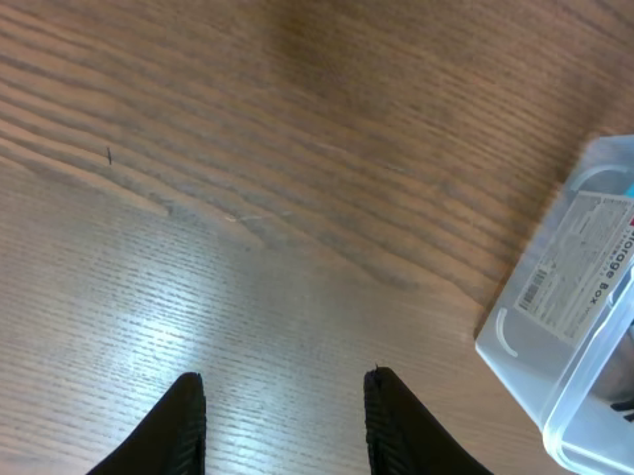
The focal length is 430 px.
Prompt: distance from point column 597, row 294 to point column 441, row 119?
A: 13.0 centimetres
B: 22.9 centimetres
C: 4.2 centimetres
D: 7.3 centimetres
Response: A

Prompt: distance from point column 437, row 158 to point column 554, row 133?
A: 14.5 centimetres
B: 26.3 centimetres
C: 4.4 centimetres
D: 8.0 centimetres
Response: D

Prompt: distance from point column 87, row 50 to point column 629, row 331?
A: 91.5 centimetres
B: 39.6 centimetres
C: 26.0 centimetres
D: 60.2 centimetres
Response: B

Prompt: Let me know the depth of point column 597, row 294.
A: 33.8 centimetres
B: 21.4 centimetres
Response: B

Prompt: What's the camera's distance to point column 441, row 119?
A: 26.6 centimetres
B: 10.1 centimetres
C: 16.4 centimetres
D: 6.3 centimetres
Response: A

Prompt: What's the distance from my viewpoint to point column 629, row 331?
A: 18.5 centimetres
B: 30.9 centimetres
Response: B

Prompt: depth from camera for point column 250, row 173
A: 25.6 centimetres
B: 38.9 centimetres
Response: A

